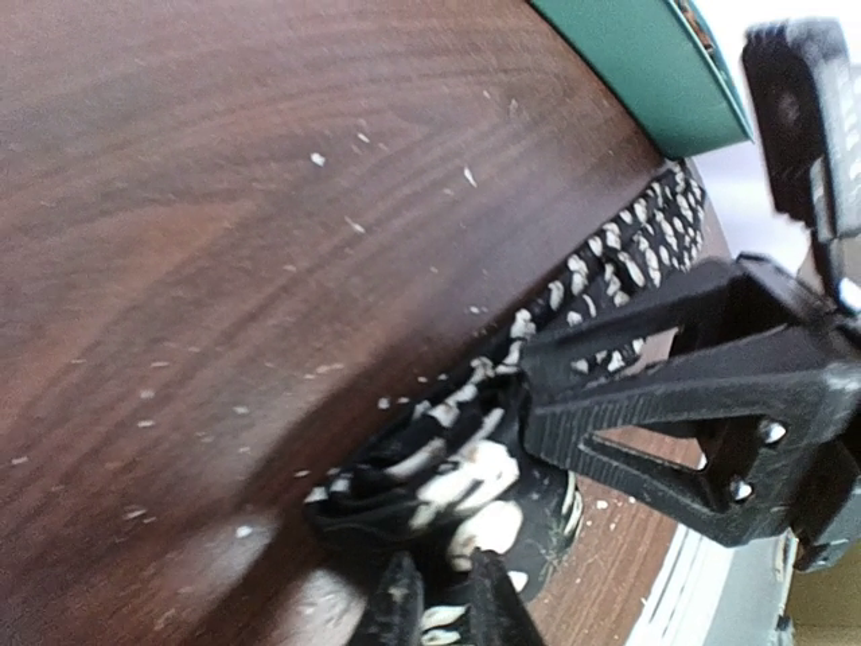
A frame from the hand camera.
Query: Tell me the end-effector-frame translation to the fabric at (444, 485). Give it in mm.
Result: Shift 1mm left, 17mm up and 10mm forward.
